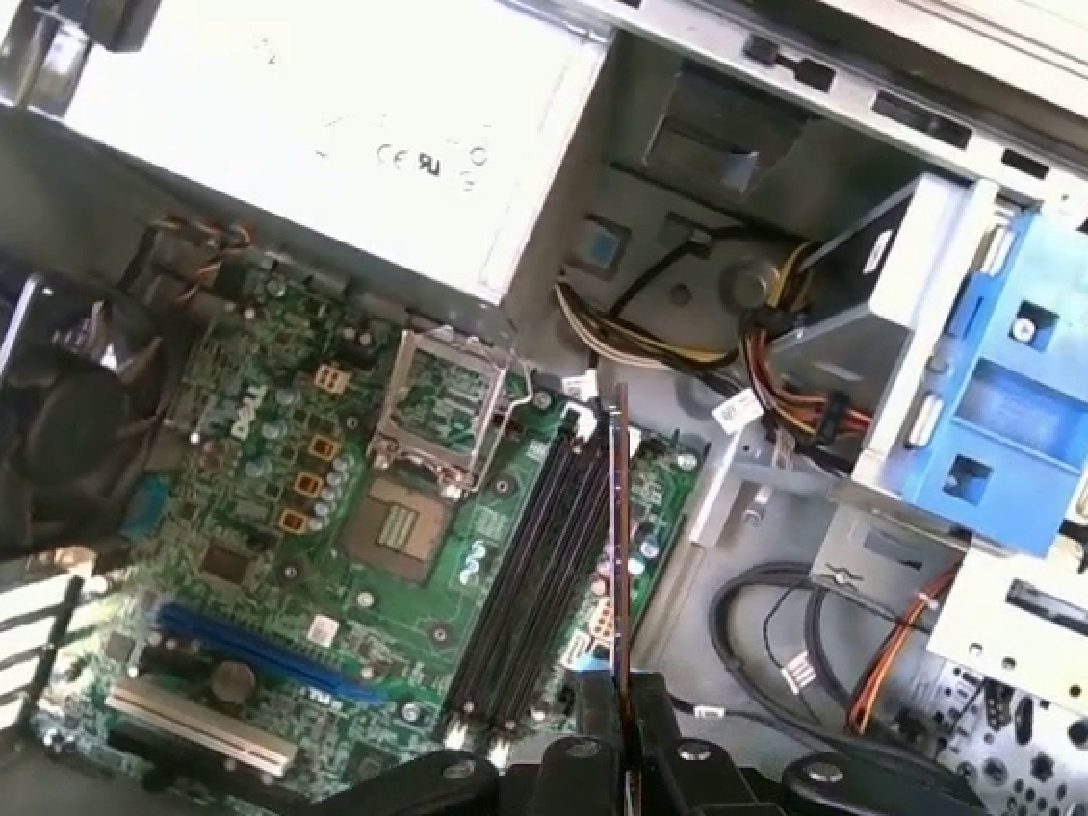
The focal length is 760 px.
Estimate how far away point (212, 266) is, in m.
0.31
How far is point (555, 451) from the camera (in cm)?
34.5
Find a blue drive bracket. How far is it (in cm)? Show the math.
Pixel: (1023, 376)
Endpoints: (959, 524), (1087, 238)
Apparent size = √((1087 − 959)² + (524 − 238)²) = 313 px
True size ≈ 8.1 cm
Distance = focal length × true size / apparent size = 760 × 8.1 / 313 = 19.7 cm
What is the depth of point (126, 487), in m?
0.30
